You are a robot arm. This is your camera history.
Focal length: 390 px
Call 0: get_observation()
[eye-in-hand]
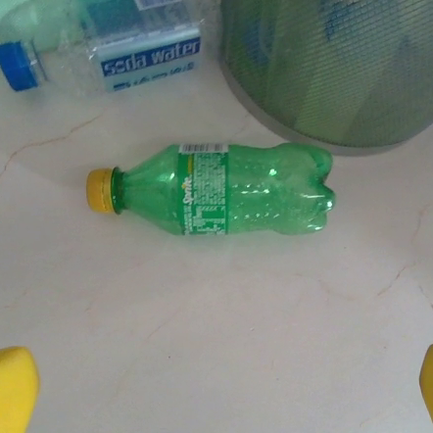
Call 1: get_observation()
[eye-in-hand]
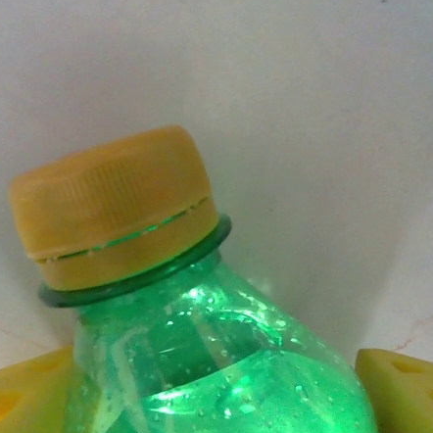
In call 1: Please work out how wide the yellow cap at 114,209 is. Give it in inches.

1.0

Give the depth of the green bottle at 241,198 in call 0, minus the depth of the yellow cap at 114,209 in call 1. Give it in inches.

6.7

